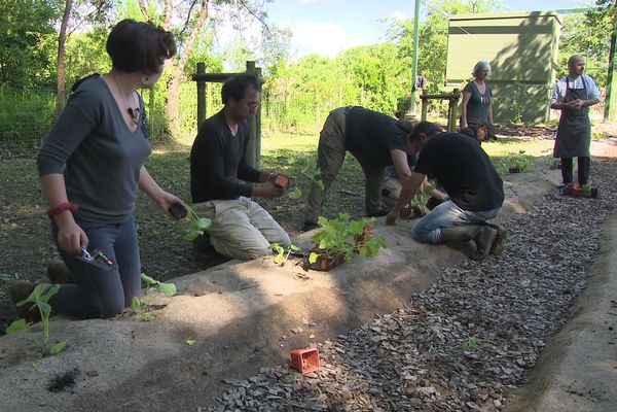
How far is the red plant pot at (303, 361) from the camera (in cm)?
276.2
